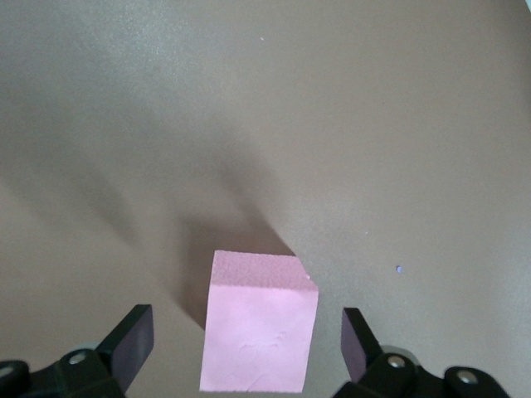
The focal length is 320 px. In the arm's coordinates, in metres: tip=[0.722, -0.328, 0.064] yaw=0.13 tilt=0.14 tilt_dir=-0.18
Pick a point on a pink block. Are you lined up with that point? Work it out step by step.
Pink block: pixel (261, 323)
Where the gripper would land: (246, 314)
Gap right in the picture ~ 0.008 m
Gap up in the picture ~ -0.006 m
Picture right, in the arm's axes = (cos(yaw), sin(yaw)) = (cos(0.13), sin(0.13)) = (0.992, 0.130)
Picture up, in the arm's axes = (-sin(yaw), cos(yaw)) = (-0.130, 0.992)
Move = gap right * picture right + gap up * picture up = 0.008 * (0.992, 0.130) + (-0.006) * (-0.130, 0.992) = (0.009, -0.005) m
New position = tip + move = (0.722, -0.328) + (0.009, -0.005) = (0.731, -0.333) m
Length of the move = sqrt(0.009**2 + (-0.005)**2) = 0.010 m
Lined up (within 0.02 m)? 0.010 < 0.02, so yes
